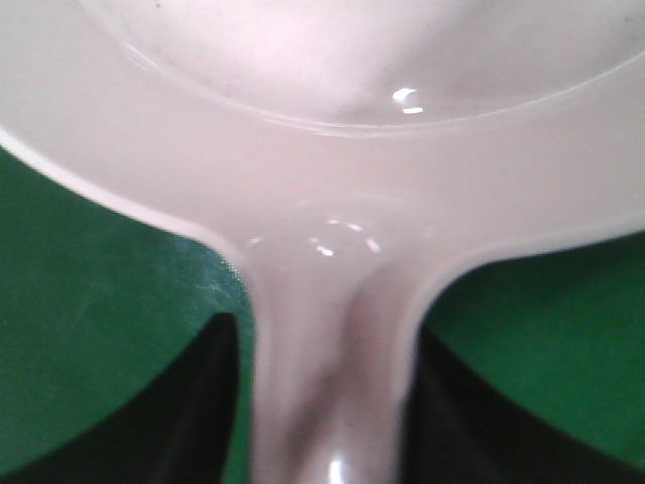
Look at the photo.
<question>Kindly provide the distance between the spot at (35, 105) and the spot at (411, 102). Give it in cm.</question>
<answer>8.7 centimetres</answer>
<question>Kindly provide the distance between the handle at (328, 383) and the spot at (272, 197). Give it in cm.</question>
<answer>4.5 centimetres</answer>
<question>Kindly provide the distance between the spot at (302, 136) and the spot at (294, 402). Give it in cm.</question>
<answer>6.6 centimetres</answer>
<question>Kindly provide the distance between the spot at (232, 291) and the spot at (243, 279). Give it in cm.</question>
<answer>7.4 centimetres</answer>
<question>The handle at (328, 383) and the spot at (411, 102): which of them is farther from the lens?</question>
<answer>the spot at (411, 102)</answer>
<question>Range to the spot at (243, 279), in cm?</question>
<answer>10.2 centimetres</answer>
